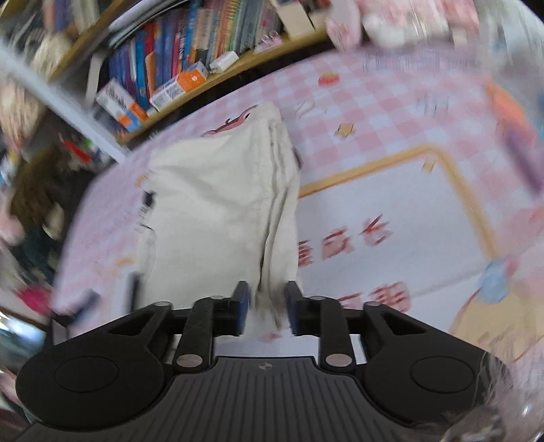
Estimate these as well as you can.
How far back from the lens is the point at column 392, row 193? I need it in cm. Digits only.
21.1

Could you estimate how much farther the point at column 84, row 88 is from the camera than the point at column 403, row 117? I need it in cm. Digits only.
26.2

How far back from the lens is the point at column 149, row 423? I need it in cm. Digits only.
3.1

For this image, determine the depth of the point at column 56, row 241. I need it in cm. Digits only.
58.2

